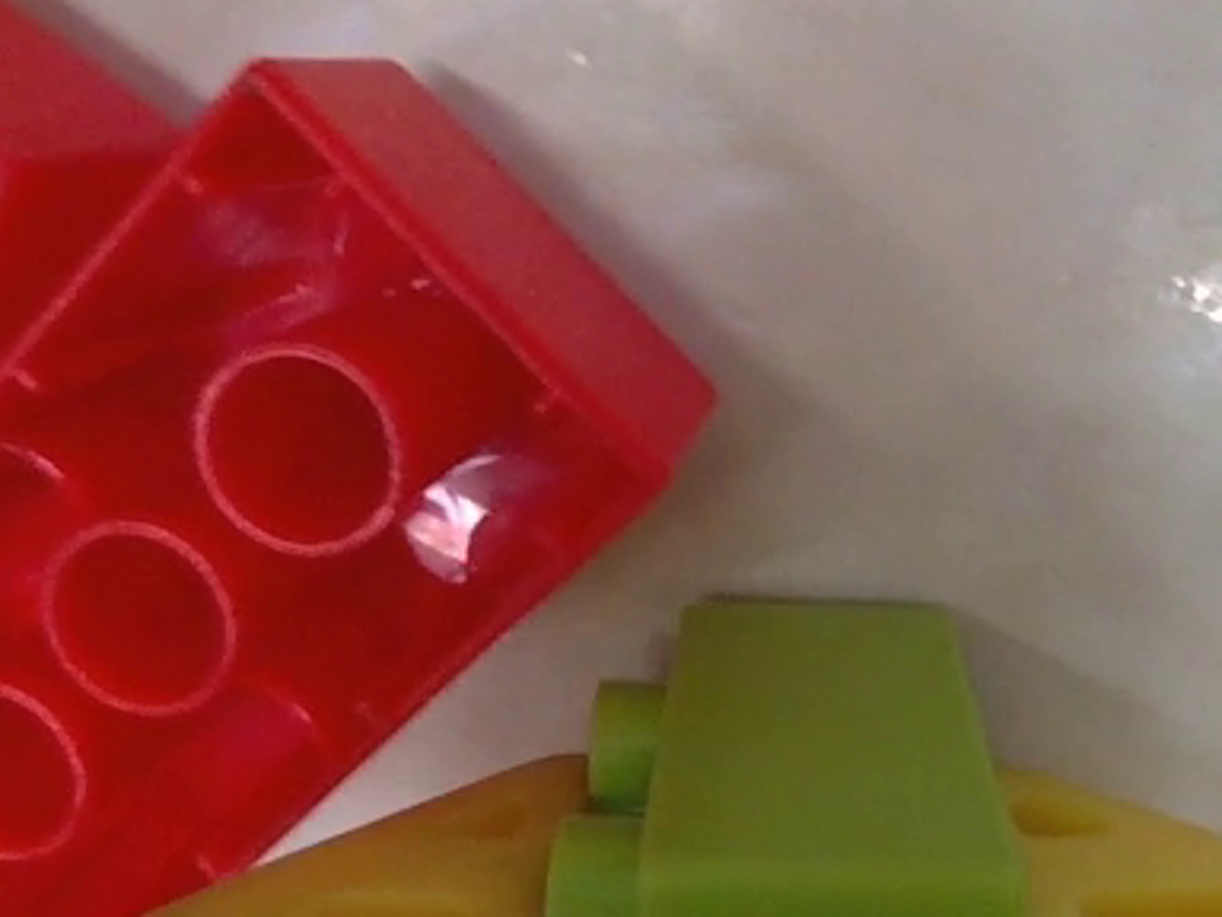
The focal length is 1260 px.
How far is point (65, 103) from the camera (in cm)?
8.0
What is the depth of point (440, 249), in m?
0.072
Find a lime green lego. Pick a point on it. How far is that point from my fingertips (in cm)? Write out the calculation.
Where the fingertips would meet: at (760, 824), depth ≈ 9.3 cm
Lime green lego: at (832, 800), depth ≈ 6.7 cm
Forward = object depth − fingertip depth = 6.7 − 9.3 = -2.6 cm
Right of the fingertips ≈ 0.4 cm
Down from the fingertips ≈ -1.1 cm
Total distance = √(forward² + right² + down²) = √((-2.6)² + 0.4² + (-1.1)²) = 2.9 cm
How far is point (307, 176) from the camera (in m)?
0.079
